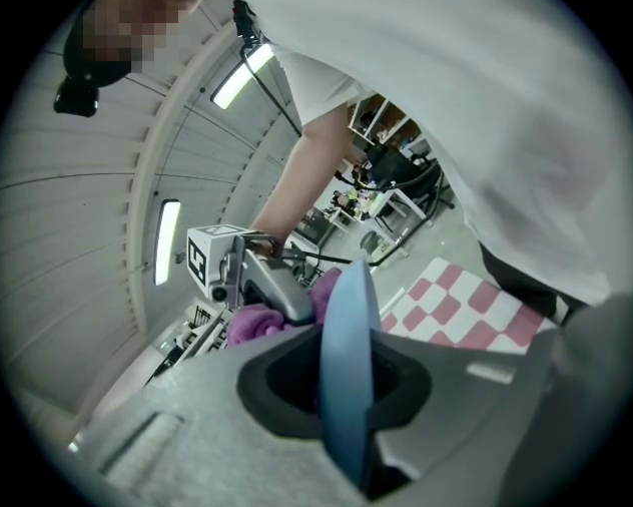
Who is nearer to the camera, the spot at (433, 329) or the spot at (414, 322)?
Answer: The spot at (433, 329)
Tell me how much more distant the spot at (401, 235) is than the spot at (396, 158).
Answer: 0.54 meters
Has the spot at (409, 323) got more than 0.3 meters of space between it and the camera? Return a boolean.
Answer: True
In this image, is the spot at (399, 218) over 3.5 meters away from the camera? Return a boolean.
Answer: False
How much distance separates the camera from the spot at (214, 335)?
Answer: 2.37 meters
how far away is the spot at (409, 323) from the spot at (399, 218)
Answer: 2.78 meters
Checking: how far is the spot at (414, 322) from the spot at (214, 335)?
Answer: 3.24 meters
